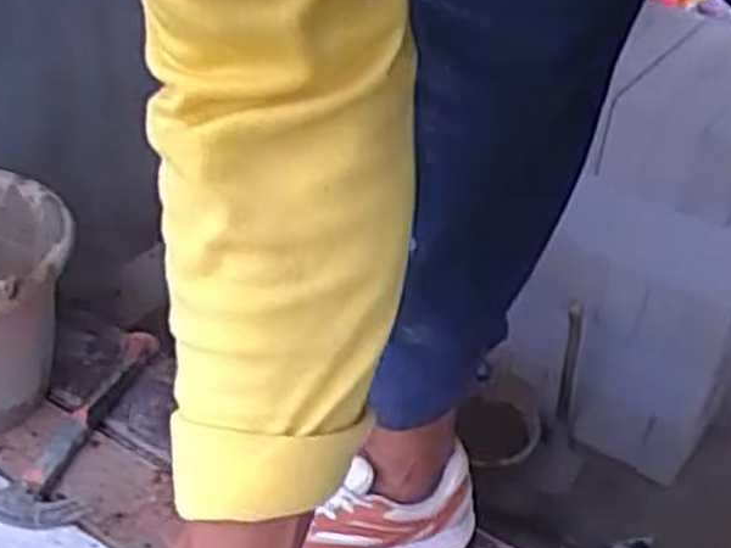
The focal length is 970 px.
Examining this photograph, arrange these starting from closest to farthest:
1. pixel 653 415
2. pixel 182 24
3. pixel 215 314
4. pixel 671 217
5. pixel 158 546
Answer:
pixel 182 24
pixel 215 314
pixel 158 546
pixel 671 217
pixel 653 415

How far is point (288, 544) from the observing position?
403 millimetres

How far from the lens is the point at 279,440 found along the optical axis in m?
0.386

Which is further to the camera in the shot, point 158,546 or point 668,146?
point 668,146

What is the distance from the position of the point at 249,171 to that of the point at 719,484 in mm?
2311

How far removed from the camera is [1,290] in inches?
34.45

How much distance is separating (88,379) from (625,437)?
168.1cm

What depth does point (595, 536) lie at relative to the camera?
2.338 metres

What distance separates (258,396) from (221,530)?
0.059 meters

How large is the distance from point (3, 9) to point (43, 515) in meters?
0.738

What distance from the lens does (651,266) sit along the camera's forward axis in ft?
7.058

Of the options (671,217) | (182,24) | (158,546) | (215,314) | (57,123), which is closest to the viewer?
(182,24)

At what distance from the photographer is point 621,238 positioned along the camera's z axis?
6.958ft

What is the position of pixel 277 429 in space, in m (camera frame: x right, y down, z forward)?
(-0.035, 0.062, 0.387)

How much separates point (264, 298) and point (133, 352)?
739 mm

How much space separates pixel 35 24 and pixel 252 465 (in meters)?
1.151

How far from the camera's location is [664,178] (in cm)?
210.3

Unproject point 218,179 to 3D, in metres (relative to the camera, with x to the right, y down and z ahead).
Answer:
(-0.055, -0.035, 0.370)

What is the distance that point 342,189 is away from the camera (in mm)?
383

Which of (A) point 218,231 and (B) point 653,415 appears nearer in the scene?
(A) point 218,231

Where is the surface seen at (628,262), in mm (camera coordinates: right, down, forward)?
(580, -24, 2148)

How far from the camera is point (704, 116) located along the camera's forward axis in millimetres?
2143
